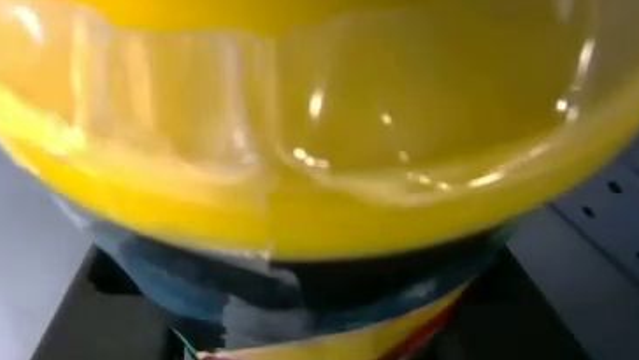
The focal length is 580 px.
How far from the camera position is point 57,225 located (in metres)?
0.256

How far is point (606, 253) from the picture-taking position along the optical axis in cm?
26.0

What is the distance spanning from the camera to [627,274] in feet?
0.841

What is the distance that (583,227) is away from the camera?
26.1cm

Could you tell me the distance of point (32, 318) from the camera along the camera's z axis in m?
0.236
